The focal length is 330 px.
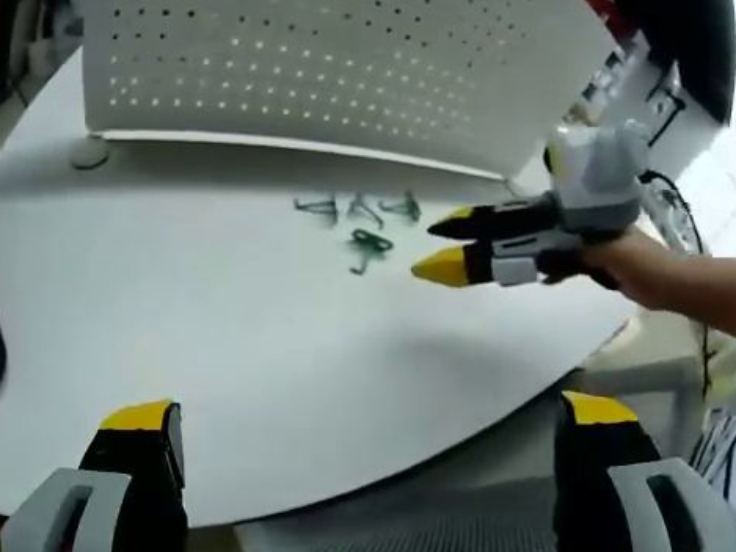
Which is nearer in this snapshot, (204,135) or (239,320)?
(239,320)

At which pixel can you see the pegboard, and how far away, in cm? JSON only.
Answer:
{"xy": [314, 22], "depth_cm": 26.0}

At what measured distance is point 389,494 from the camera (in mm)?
220

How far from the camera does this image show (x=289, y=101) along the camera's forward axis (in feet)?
1.102

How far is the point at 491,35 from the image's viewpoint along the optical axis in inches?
12.54

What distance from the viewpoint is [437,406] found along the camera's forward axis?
27.3cm

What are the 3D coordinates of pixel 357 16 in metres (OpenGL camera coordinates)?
(-0.011, 0.265, -0.266)

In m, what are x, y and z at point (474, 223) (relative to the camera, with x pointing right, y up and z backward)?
(0.090, 0.043, -0.269)

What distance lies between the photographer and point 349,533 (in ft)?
0.625

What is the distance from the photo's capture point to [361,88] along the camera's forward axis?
351 millimetres

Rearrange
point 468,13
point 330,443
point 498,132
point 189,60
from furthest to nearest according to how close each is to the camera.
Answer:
1. point 498,132
2. point 468,13
3. point 189,60
4. point 330,443

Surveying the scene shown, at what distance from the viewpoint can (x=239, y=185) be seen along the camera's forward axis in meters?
0.323

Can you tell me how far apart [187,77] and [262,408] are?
1.053 ft

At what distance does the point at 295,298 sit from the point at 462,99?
0.352 metres

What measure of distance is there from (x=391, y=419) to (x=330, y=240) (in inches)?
7.12

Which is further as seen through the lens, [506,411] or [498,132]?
[498,132]

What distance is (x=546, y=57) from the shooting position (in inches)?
14.28

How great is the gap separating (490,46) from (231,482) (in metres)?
0.523
